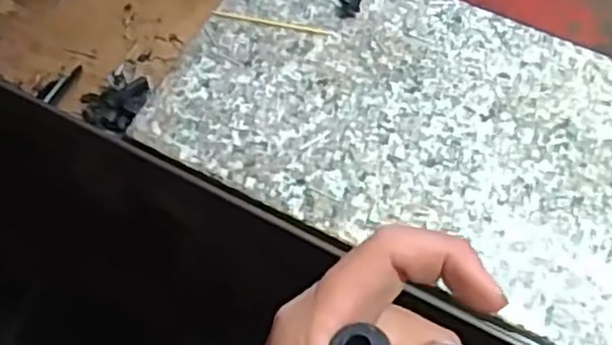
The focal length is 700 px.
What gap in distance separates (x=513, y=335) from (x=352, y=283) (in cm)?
11.1

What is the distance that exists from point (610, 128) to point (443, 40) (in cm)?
9.1

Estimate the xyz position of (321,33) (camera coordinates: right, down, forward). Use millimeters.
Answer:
(8, -70, 349)

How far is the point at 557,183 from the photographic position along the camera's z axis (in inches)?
12.50

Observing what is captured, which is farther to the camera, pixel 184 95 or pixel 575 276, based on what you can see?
pixel 184 95

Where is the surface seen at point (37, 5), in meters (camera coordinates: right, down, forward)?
(-0.145, -0.091, 0.385)

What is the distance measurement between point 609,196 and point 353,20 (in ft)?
0.487

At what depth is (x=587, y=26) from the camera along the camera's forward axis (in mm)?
343

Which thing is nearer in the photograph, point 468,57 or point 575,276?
point 575,276

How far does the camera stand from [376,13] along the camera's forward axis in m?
0.354

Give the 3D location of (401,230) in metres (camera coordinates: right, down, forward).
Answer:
(0.030, 0.018, 0.220)

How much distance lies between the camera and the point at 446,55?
1.132 ft

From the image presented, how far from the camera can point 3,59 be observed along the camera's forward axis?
1.203 feet

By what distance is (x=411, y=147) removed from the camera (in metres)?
0.324

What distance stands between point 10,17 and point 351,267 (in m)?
0.261

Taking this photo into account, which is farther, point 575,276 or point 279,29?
point 279,29

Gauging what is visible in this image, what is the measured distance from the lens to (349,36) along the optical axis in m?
0.348

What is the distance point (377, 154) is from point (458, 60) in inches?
2.67

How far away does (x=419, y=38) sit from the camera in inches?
13.73

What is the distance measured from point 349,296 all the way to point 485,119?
149 mm

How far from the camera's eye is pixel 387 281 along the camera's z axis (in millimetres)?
218
